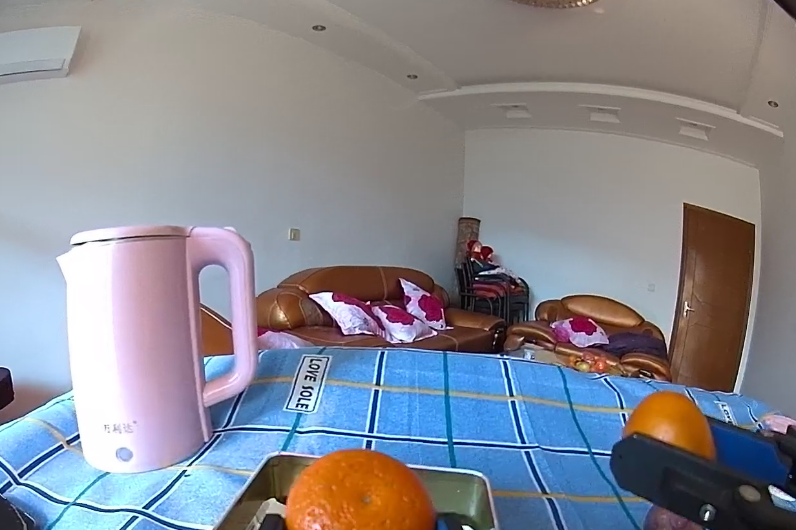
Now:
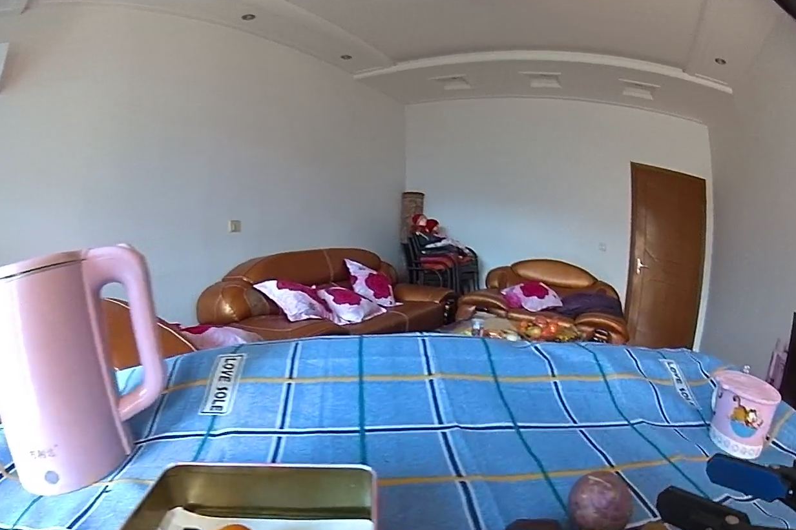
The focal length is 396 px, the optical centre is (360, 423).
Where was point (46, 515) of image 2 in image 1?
[115, 492]
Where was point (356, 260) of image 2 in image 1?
[411, 280]
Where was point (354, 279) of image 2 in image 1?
[407, 299]
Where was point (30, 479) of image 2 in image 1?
[96, 453]
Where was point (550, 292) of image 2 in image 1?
[597, 329]
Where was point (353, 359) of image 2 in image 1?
[438, 374]
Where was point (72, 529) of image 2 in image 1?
[148, 510]
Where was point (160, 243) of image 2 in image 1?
hidden
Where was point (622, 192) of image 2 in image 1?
[673, 233]
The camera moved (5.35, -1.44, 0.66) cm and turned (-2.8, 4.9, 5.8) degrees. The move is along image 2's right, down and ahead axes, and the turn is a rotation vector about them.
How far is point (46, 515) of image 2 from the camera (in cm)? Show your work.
Match in image 1: (115, 492)
Lens distortion: too large to triangulate
Estimated depth: about 25.8 cm
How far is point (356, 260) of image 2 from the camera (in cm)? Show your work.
Match in image 1: (411, 280)
Lens distortion: too large to triangulate
Estimated depth: about 321.3 cm
